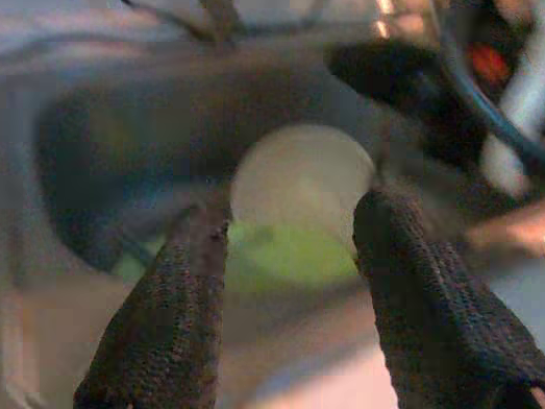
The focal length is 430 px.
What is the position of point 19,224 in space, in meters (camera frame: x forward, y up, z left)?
(0.221, -0.011, 0.137)

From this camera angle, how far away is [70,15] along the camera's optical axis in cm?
47.6

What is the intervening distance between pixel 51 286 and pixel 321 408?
0.126 m

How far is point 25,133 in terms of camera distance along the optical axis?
1.045ft

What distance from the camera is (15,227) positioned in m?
0.217

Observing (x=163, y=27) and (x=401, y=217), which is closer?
(x=401, y=217)

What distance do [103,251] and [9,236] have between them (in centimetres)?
23.8

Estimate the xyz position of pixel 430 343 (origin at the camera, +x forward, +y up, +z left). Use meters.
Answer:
(0.066, -0.021, -0.024)

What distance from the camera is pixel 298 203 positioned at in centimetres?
51.8

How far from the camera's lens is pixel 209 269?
0.078m

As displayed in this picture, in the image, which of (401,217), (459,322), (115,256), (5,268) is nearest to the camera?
(459,322)

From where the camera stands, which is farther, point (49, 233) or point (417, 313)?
point (49, 233)

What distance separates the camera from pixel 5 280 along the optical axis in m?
0.184

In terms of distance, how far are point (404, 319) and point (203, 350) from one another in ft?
0.114

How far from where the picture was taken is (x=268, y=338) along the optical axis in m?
0.166

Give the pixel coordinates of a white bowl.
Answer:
(302, 177)

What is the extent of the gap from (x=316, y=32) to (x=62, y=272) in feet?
1.824

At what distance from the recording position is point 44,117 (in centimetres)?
36.1
